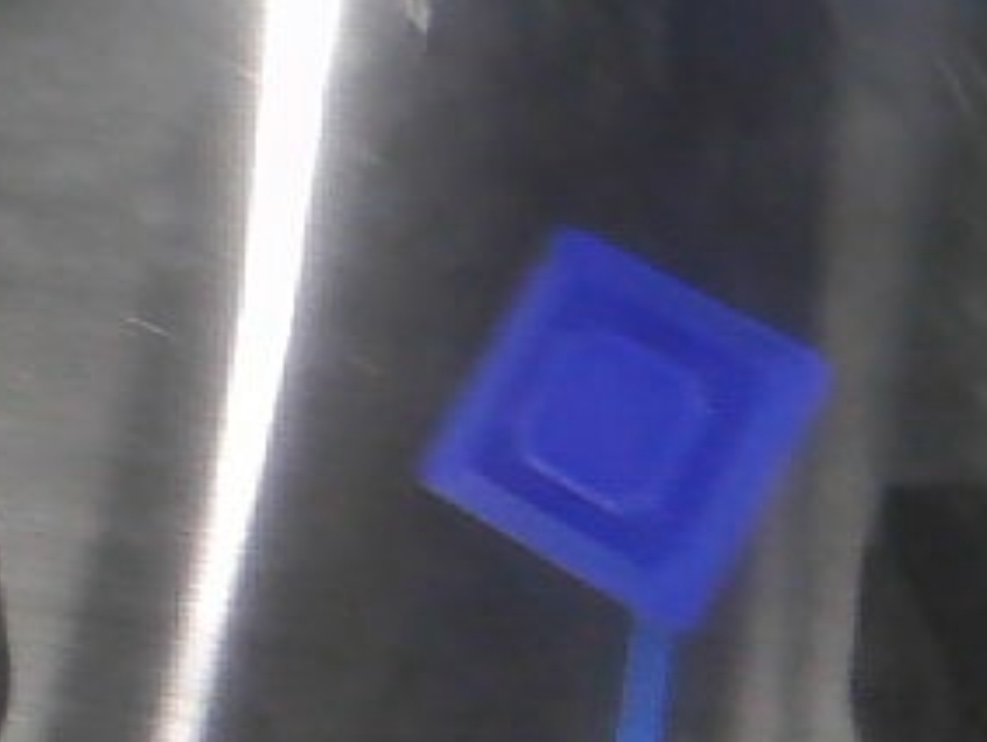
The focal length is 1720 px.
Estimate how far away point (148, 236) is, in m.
0.34
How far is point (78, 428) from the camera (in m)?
0.33
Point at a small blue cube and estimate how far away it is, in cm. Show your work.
Location: (628, 425)
Opposite edges: (488, 352), (760, 503)
Size in the image = sqrt((760 - 488)^2 + (503 - 352)^2) = 311 px
Actual size: about 4.5 cm
Depth = focal length * actual size / size in the image = 1720 * 4.5 / 311 = 24.9 cm
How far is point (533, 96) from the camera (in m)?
0.33
